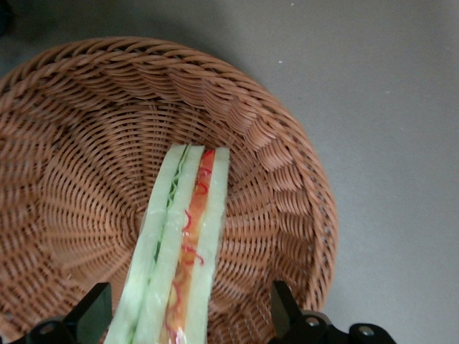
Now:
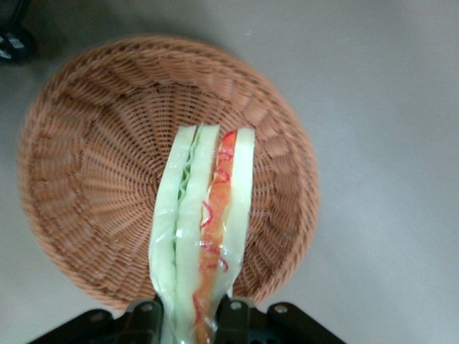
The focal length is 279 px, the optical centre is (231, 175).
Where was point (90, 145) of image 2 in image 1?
[57, 155]
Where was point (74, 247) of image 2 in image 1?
[12, 280]
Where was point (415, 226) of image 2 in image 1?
[427, 313]
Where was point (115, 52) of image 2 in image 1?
[112, 50]
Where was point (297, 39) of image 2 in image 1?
[335, 78]
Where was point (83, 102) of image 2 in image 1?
[58, 102]
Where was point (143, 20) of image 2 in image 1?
[156, 18]
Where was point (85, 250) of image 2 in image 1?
[26, 284]
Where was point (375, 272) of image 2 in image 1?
out of view
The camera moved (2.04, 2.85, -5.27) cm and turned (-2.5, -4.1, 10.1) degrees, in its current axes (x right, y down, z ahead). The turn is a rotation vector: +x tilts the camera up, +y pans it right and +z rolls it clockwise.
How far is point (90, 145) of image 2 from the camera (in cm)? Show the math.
Match in image 1: (57, 155)
Lens distortion: small
Without the rotation = (57, 155) rotated by (2.5, 4.1, -10.1) degrees = (81, 172)
Parallax in y = 172 - 145 = 27 px
Pixels from centre = 172 - 175 = -3 px
Depth = (focal length * move down - pixels from centre * move ahead) / parallax = (279 * 2.85 - (-3) * (-5.27)) / 27 = (795.15 - 15.81) / 27 = 779.34 / 27 = 28.9 cm
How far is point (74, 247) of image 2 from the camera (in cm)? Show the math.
Match in image 1: (12, 280)
Lens distortion: small
Without the rotation = (12, 280) rotated by (2.5, 4.1, -10.1) degrees = (65, 294)
Parallax in y = 294 - 247 = 47 px
Pixels from centre = 294 - 175 = 119 px
Depth = (focal length * move down - pixels from centre * move ahead) / parallax = (279 * 2.85 - 119 * (-5.27)) / 47 = (795.15 - (-627.13)) / 47 = 1422.28 / 47 = 30.3 cm
